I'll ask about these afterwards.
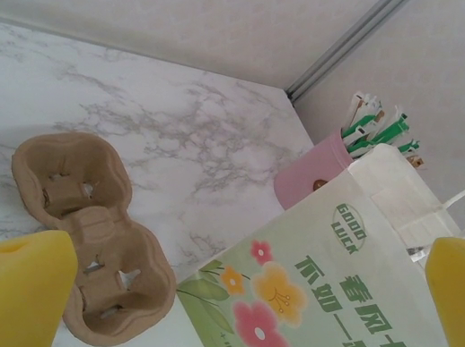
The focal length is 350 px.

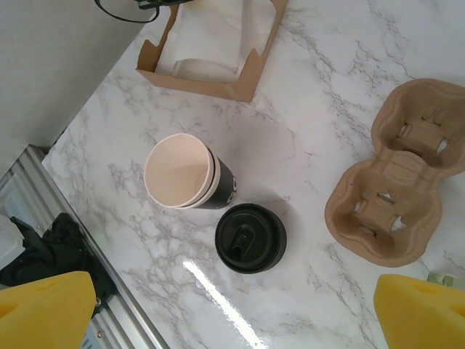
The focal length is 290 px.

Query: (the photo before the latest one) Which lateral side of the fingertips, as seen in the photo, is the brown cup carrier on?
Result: Left.
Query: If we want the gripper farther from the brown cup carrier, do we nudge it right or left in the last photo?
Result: Left.
